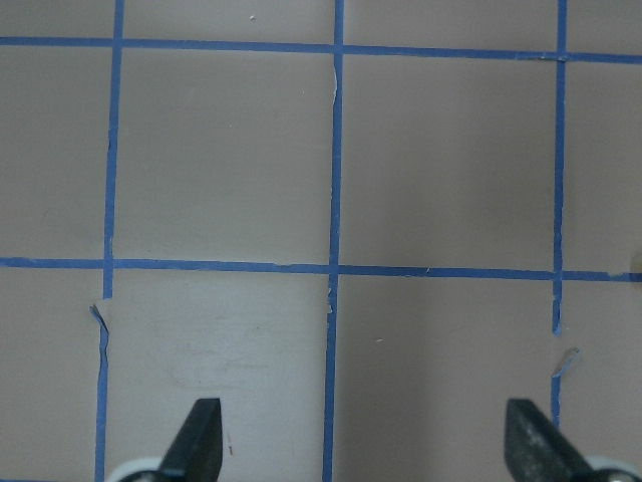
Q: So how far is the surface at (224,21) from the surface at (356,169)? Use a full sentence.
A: The distance of the surface at (224,21) from the surface at (356,169) is about 21.6 centimeters.
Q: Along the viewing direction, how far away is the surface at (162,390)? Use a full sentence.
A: The distance between the lens and the surface at (162,390) is 49.3 centimeters.
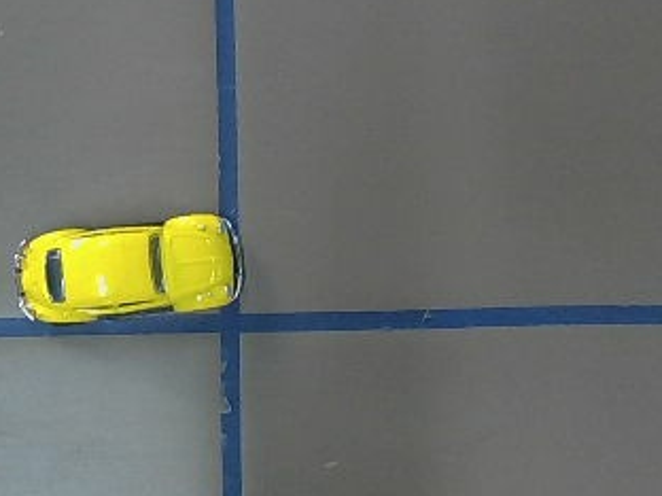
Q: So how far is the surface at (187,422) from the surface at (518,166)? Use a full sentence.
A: The distance of the surface at (187,422) from the surface at (518,166) is about 21.7 centimeters.
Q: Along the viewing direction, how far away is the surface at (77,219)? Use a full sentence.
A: The distance between the lens and the surface at (77,219) is 49.7 centimeters.
